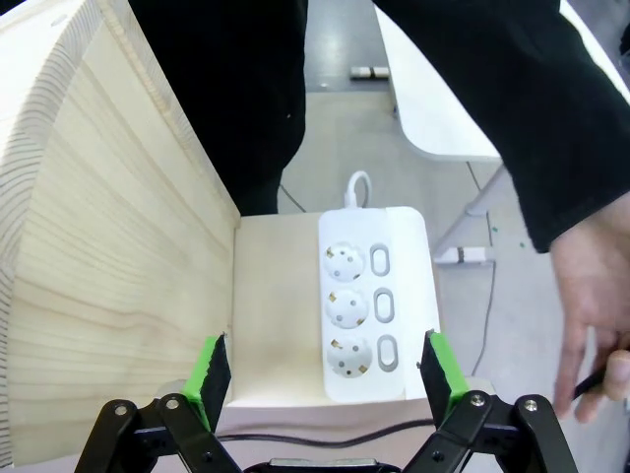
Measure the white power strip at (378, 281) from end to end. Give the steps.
True size ≈ 17.4 cm
Endpoints: (375, 209), (383, 400)
Size in the image = √((383 − 375)² + (400 − 209)²) = 191 px
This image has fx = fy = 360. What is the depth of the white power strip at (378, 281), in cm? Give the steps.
Depth = focal length × true size ÷ size in the image = 360 × 17.4 ÷ 191 = 32.8 cm
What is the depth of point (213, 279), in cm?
30.1
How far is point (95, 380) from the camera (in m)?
0.13
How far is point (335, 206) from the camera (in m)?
1.46
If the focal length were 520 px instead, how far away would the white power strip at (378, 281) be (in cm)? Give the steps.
Depth = focal length × true size ÷ size in the image = 520 × 17.4 ÷ 191 = 47.4 cm
